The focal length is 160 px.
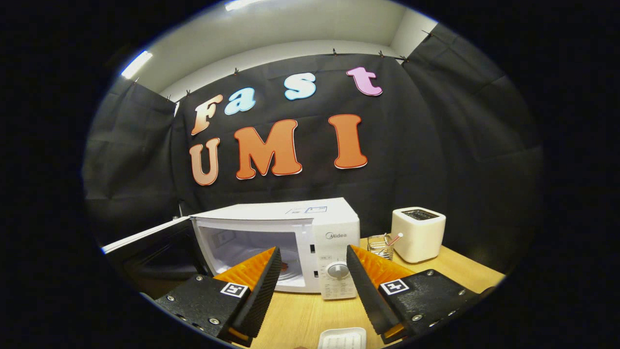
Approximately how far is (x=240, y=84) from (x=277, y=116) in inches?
18.21

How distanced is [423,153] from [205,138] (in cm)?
126.2

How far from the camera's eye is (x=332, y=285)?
8.97 inches

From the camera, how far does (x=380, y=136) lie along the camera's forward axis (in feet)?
2.240

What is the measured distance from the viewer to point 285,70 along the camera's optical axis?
765mm

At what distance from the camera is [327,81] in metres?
0.724

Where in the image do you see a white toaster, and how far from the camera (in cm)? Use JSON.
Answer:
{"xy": [418, 233], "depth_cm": 30.9}

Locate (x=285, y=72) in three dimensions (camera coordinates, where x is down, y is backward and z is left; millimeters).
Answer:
(-729, -763, 154)

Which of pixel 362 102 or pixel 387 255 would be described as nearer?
pixel 387 255

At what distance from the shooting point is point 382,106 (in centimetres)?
69.1

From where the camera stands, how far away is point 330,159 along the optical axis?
70.2cm

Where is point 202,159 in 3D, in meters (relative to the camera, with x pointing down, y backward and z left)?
(-0.113, -0.787, 0.662)

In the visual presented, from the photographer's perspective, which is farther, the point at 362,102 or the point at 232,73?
the point at 232,73

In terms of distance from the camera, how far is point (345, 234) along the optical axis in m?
0.230

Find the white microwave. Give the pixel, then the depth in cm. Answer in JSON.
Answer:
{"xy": [334, 228], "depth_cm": 23.2}

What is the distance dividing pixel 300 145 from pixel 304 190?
0.236 meters

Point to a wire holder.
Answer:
[382, 245]

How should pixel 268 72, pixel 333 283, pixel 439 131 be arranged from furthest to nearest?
pixel 268 72 > pixel 439 131 > pixel 333 283

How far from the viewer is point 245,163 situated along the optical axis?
0.739m

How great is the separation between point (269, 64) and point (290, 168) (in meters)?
0.870
